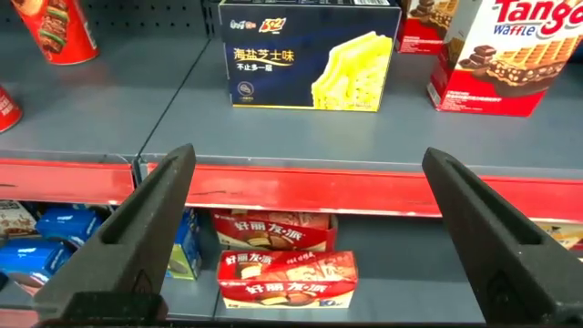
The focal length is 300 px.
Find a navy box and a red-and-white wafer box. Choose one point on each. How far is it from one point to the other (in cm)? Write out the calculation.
Navy box: at (310, 55), depth ≈ 29.6 cm
Red-and-white wafer box: at (510, 55), depth ≈ 28.4 cm
Gap in the image plane ≈ 19.3 cm
Depth gap = 29.6 - 28.4 = 1.2 cm
Total distance = sqrt(gap in the image plane^2 + depth gap^2) = sqrt(19.3^2 + 1.2^2) = 19.3 cm
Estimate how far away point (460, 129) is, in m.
0.310
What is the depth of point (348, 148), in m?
0.287
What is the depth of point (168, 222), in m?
0.095
